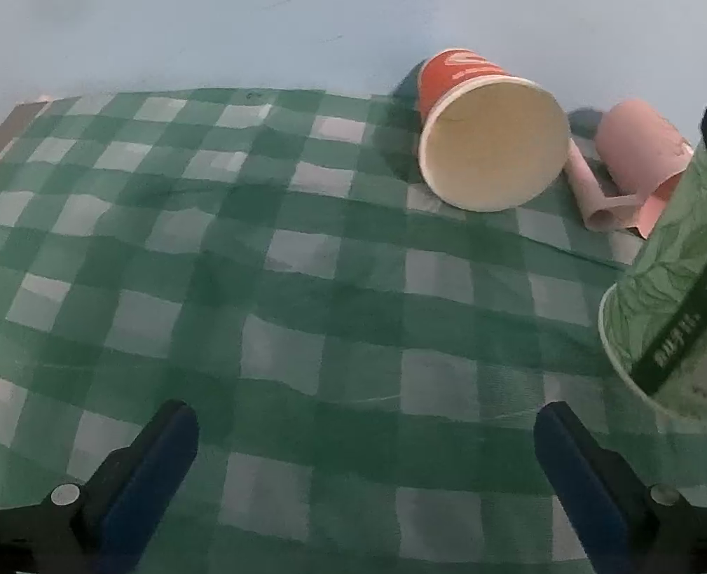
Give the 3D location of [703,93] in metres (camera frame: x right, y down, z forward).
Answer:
(0.337, -0.187, 0.281)

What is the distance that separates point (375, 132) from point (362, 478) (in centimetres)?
22.7

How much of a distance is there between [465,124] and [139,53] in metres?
0.268

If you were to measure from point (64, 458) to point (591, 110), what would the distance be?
1.461 ft

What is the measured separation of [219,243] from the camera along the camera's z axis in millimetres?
216

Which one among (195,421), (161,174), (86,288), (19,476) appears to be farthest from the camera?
(161,174)

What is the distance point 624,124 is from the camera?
258 mm

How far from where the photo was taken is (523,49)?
0.283 meters

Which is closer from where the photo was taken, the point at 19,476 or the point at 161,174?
the point at 19,476

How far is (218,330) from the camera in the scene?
0.609ft

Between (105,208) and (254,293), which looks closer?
(254,293)

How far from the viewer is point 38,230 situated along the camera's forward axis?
208 millimetres

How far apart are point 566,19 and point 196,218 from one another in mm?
304

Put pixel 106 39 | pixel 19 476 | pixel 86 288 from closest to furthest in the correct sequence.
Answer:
pixel 19 476 → pixel 86 288 → pixel 106 39

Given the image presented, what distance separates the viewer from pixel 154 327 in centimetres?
18.3

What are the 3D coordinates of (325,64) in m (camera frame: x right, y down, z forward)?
(-0.023, -0.172, 0.303)

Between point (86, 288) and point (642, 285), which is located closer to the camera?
point (642, 285)

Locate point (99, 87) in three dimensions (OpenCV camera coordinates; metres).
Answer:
(-0.225, -0.174, 0.302)

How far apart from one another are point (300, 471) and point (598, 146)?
0.315 metres

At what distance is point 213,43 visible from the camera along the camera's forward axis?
28.3cm

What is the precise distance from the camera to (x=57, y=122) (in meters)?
0.271

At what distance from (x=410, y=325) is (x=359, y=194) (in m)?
0.090

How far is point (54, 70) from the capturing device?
0.916ft
